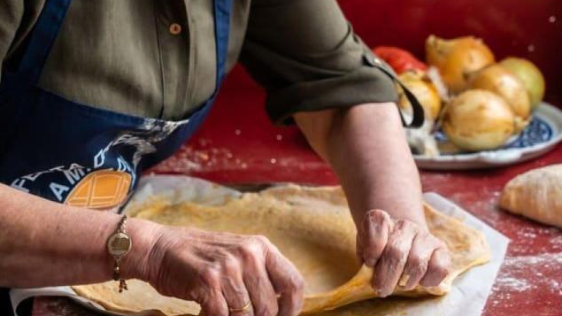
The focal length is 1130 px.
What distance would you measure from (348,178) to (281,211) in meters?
0.13

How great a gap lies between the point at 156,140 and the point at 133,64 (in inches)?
7.5

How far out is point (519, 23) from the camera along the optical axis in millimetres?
2407

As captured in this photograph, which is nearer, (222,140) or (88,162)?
(88,162)

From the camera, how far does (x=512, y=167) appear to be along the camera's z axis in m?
2.05

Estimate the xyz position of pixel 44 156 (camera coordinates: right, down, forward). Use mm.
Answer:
(-323, -2, 1559)

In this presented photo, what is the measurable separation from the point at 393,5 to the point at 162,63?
0.96 metres

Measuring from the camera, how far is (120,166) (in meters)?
1.68

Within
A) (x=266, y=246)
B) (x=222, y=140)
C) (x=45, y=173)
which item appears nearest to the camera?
(x=266, y=246)

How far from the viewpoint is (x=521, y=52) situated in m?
2.43

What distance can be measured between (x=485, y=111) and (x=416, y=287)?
2.12ft

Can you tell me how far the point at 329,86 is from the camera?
1.81 metres

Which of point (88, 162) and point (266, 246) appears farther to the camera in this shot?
point (88, 162)

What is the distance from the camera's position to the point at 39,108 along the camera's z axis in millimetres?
1490

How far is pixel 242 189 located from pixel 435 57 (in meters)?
0.63

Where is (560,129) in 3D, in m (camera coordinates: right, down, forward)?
(0.55, -0.06, 2.19)

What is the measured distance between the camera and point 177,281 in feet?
4.42

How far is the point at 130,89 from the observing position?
154cm

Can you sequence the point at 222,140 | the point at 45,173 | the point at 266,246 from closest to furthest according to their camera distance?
1. the point at 266,246
2. the point at 45,173
3. the point at 222,140

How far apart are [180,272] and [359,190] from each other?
1.47 feet

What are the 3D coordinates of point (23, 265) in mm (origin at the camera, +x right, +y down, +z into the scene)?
(-313, 130, 1386)

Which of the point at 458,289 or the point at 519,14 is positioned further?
the point at 519,14

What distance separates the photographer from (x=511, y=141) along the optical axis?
2.11 metres
